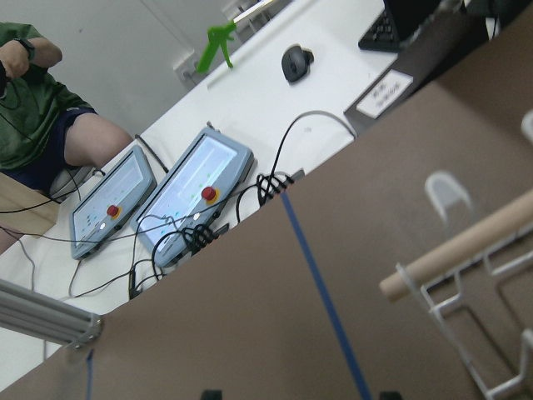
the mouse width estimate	80 mm.
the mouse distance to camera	861 mm.
